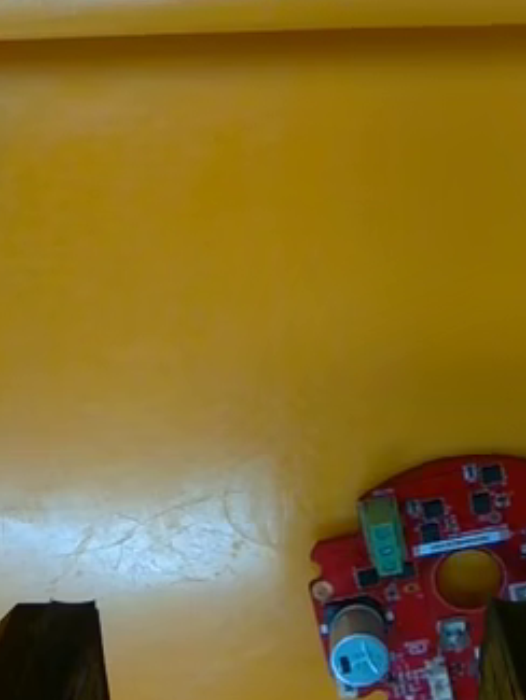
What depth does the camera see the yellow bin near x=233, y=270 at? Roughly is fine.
0.22 m
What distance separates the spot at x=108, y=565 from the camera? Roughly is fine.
0.26 m
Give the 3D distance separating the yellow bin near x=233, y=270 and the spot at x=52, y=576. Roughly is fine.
0.11 m
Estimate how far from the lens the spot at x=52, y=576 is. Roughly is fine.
0.27 m
